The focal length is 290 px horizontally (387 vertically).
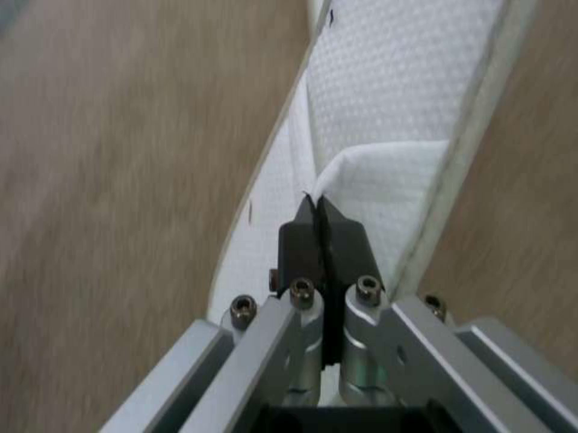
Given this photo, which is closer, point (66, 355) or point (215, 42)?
point (66, 355)

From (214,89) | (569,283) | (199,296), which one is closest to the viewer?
(569,283)

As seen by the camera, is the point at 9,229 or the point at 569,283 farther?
the point at 9,229

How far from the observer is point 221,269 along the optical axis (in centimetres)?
24.5

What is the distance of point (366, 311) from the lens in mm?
90

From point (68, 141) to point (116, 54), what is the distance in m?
0.114

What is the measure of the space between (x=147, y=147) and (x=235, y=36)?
0.142 metres

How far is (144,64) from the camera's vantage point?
1.255 feet

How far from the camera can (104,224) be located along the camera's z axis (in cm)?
31.1

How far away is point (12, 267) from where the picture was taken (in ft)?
1.097

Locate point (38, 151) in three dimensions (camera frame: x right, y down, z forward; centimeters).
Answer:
(-34.7, -6.6, 39.1)

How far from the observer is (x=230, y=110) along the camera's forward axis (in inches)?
12.02

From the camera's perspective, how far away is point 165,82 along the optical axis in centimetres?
35.6

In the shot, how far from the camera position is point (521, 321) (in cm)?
17.4

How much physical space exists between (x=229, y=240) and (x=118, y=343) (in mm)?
125

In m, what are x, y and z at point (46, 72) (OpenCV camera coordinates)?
(-0.389, -0.172, 0.454)

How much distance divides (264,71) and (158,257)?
7.09 inches

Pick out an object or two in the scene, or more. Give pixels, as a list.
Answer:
- white slipper (386, 90)
